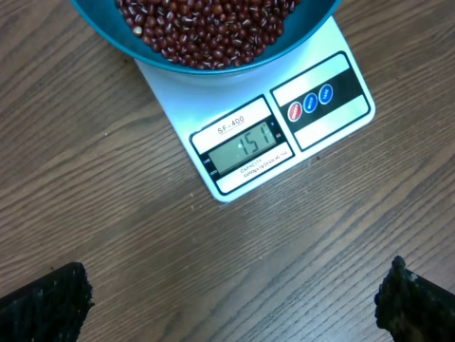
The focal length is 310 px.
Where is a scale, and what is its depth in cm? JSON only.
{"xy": [255, 119], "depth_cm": 24.2}
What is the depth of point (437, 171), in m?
0.270
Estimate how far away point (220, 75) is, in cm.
23.6
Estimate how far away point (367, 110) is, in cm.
25.0
